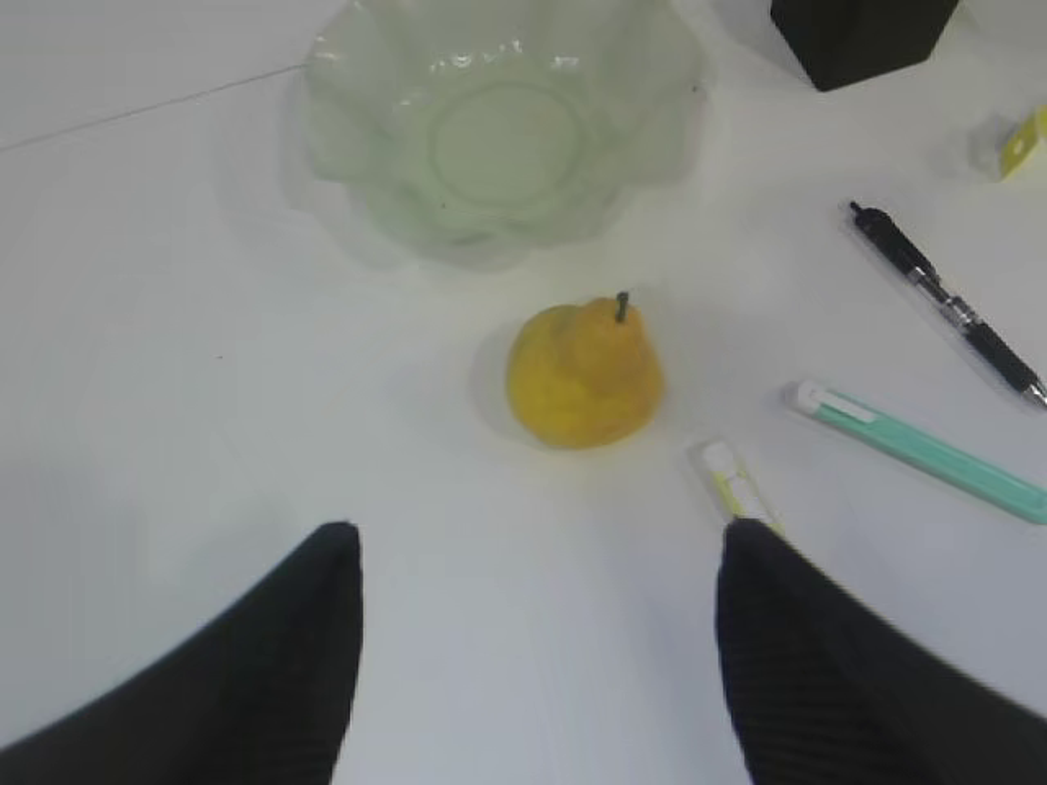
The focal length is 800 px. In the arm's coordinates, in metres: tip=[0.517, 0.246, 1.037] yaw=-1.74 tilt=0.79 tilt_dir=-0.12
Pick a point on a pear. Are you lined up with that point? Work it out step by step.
Pear: at (584, 376)
Going straight down, the gripper lands at: (556, 680)
Error right in the image ≈ 0.015 m
Error up in the image ≈ 0.121 m
Image right, in the arm's axes = (cos(yaw), sin(yaw)) = (cos(-1.74), sin(-1.74)) = (-0.168, -0.986)
Image up, in the arm's axes = (-sin(yaw), cos(yaw)) = (0.986, -0.168)
Move = error right * image right + error up * image up = 0.015 * (-0.168, -0.986) + 0.121 * (0.986, -0.168) = (0.117, -0.035) m
Target = tip + move = (0.517, 0.246) + (0.117, -0.035) = (0.634, 0.211) m
Distance to move = sqrt(0.117^2 + (-0.035)^2) = 0.122 m
Lined up (within 0.02 m)? 0.122 >= 0.02, so no
